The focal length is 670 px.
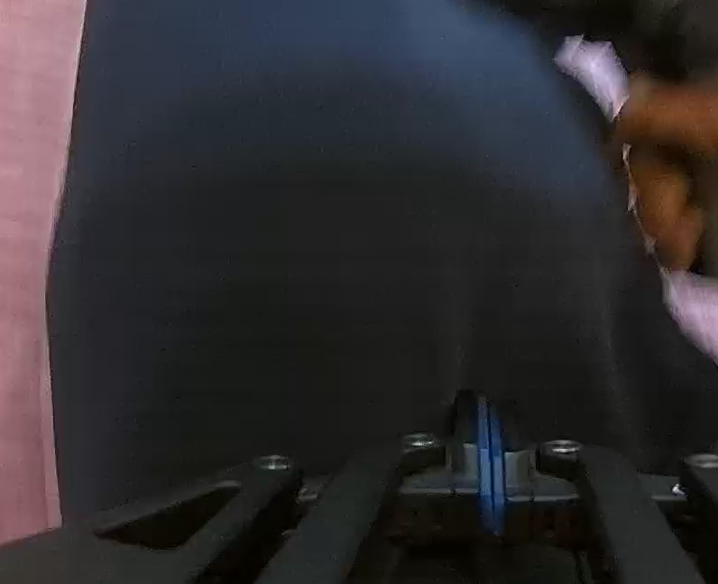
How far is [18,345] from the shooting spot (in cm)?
17.0

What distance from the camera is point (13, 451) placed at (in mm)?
153

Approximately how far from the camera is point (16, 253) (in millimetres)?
184

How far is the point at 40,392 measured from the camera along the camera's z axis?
0.546 feet

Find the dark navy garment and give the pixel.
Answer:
[322,170]

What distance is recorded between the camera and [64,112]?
0.221 metres

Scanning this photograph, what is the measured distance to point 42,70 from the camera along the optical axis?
22.7 centimetres

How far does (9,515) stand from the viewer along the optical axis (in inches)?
5.65
